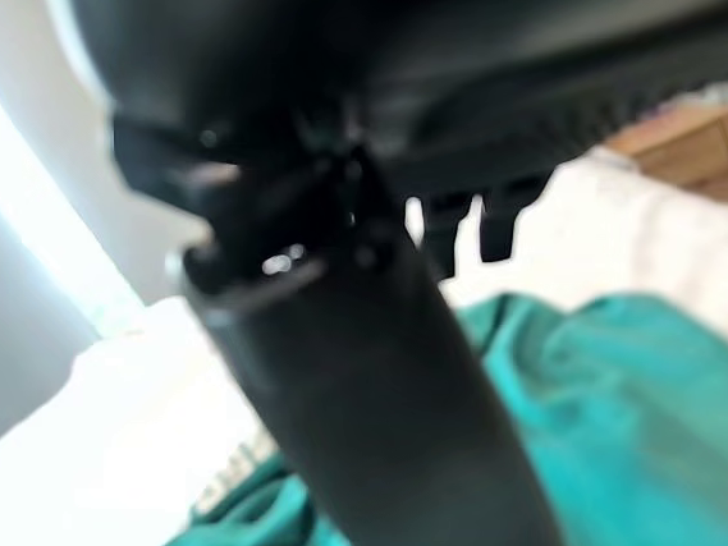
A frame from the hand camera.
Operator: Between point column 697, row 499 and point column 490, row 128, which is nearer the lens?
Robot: point column 490, row 128
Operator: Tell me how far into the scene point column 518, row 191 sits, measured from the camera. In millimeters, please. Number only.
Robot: 104
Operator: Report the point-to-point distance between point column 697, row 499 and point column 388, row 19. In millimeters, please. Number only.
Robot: 169
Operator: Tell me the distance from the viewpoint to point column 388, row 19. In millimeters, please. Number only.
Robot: 43
